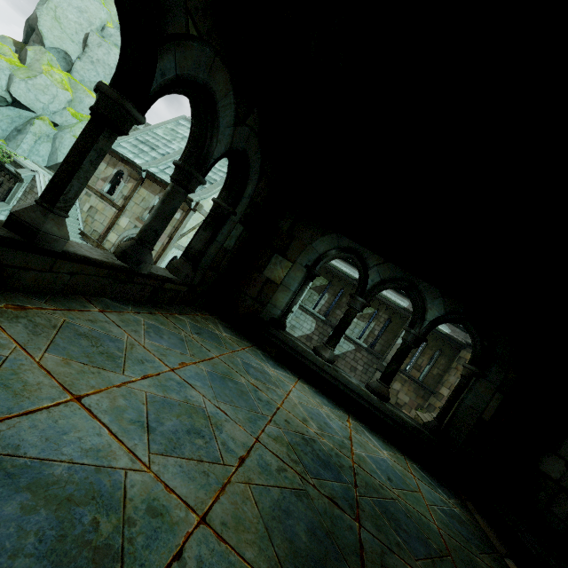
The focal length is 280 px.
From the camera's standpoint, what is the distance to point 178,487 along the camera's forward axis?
4.42 feet

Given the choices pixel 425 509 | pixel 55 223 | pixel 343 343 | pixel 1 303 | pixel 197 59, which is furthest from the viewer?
pixel 343 343

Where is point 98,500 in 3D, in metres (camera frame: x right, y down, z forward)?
(-0.71, 0.83, 1.09)

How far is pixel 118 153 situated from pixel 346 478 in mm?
22737

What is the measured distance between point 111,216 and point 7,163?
6397 millimetres

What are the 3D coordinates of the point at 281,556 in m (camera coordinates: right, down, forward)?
(-0.01, 1.28, 1.34)

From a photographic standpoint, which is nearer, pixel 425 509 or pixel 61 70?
pixel 425 509

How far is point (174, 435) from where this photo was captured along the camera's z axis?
165cm

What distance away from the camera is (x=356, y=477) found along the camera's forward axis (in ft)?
8.18

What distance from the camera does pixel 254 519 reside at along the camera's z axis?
144cm

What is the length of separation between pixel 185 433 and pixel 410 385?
1970cm

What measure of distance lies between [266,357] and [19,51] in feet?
114

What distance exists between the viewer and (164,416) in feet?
5.73

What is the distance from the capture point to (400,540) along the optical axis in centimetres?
202

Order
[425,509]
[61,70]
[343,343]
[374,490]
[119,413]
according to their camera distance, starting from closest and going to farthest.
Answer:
1. [119,413]
2. [374,490]
3. [425,509]
4. [343,343]
5. [61,70]

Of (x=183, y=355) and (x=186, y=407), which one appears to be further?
(x=183, y=355)

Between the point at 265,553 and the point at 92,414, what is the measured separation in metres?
1.06

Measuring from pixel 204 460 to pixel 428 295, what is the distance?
381 centimetres

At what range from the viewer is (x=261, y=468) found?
1844mm

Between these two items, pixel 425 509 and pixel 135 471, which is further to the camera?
pixel 425 509

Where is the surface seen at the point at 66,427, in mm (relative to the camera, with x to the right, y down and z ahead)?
(-988, 650, 1288)

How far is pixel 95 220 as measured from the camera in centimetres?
1906

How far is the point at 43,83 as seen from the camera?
67.4 feet
